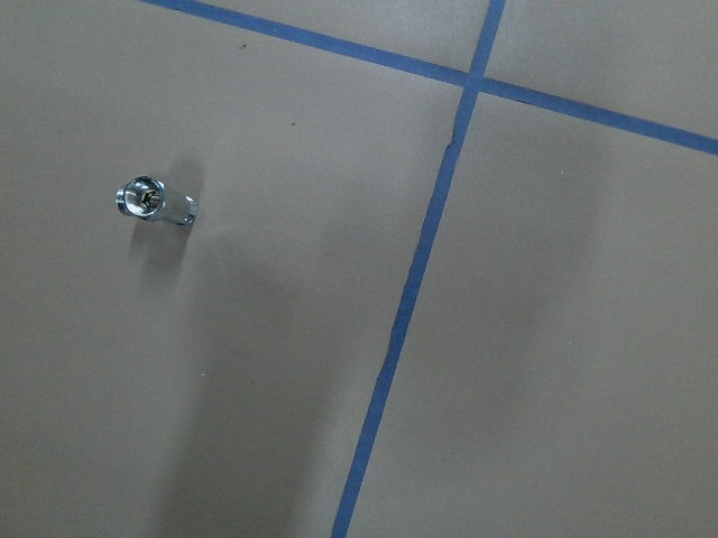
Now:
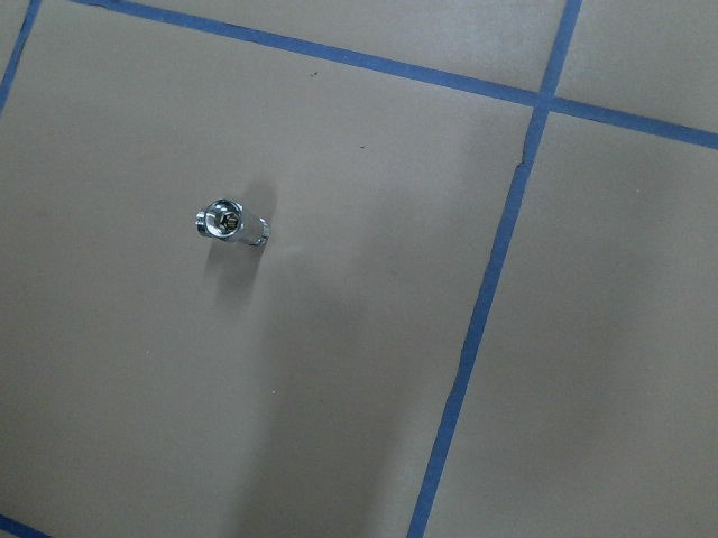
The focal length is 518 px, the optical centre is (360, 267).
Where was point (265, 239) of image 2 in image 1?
[192, 218]
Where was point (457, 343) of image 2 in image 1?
[387, 323]
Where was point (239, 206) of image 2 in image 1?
[161, 184]
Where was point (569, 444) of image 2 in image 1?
[493, 418]
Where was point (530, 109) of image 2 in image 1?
[460, 89]
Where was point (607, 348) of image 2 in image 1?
[530, 325]
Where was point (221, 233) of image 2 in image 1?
[142, 212]
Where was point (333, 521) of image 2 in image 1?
[265, 501]
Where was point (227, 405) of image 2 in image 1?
[154, 388]
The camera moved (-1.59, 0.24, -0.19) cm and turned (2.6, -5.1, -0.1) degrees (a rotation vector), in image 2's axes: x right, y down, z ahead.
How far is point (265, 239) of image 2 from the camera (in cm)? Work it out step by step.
Match in image 1: (192, 218)
Lens distortion: small
Without the rotation = (192, 218) rotated by (-2.6, 5.1, 0.1) degrees = (242, 242)
Disparity in x = 242 - 265 = -23 px
Pixels from centre = 242 - 360 = -118 px
Depth = (focal length × move right - pixels from centre × move ahead) / disparity = (518 × (-1.59) - (-118) × (-0.19)) / (-23) = (-823.62 - 22.42) / (-23) = -846.04 / (-23) = 36.8 cm
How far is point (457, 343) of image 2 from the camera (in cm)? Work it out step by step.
Match in image 1: (387, 323)
Lens distortion: small
Without the rotation = (387, 323) rotated by (-2.6, 5.1, 0.1) degrees = (434, 348)
Disparity in x = 434 - 457 = -23 px
Pixels from centre = 434 - 360 = 74 px
Depth = (focal length × move right - pixels from centre × move ahead) / disparity = (518 × (-1.59) - 74 × (-0.19)) / (-23) = (-823.62 - (-14.06)) / (-23) = -809.56 / (-23) = 35.2 cm
